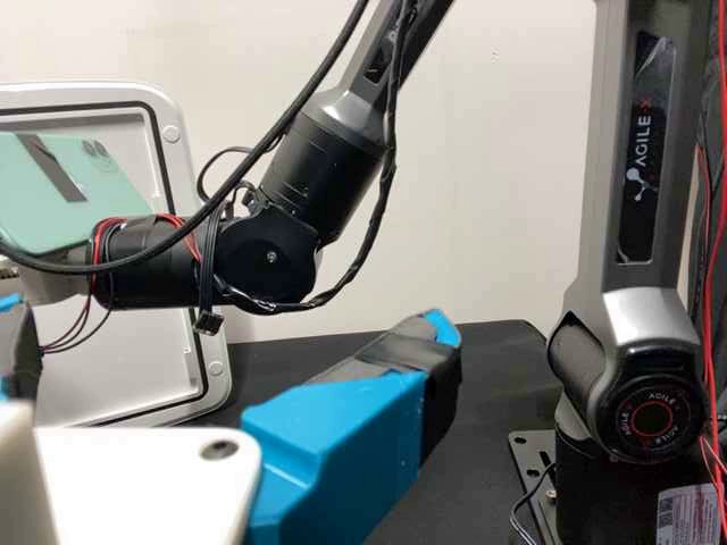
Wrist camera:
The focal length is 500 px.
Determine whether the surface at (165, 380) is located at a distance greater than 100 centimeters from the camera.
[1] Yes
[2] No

[2]

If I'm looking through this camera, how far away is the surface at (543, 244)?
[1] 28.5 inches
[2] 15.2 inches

[1]

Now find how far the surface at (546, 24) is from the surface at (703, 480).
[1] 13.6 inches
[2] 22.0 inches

[2]

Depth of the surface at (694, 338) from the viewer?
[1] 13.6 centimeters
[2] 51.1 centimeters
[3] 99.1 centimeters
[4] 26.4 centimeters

[4]

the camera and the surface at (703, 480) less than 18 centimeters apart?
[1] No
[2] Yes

[1]

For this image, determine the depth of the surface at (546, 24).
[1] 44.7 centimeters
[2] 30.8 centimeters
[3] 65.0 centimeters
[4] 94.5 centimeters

[3]

